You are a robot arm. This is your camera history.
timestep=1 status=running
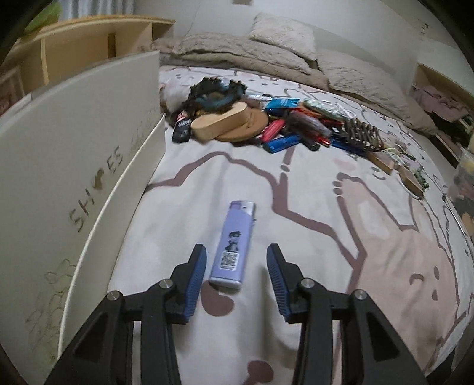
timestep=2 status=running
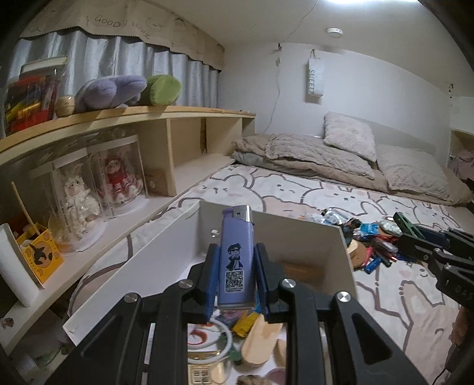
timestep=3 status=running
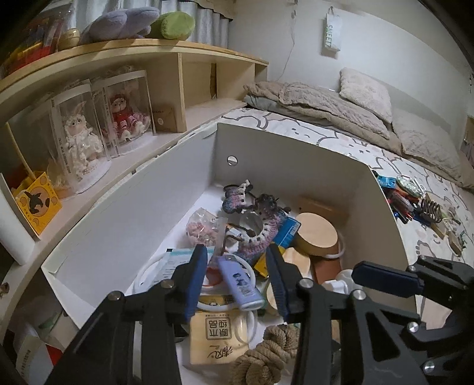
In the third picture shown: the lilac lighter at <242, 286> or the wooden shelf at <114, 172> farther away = The wooden shelf
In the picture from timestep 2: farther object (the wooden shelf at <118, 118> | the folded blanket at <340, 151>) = The folded blanket
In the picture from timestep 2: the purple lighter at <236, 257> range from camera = 11 centimetres
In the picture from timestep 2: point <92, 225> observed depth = 34 centimetres
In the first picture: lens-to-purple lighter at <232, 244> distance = 13 centimetres
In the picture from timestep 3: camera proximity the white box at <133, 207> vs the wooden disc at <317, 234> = The white box
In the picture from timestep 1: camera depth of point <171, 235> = 14 centimetres
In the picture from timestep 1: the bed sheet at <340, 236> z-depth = 16 centimetres
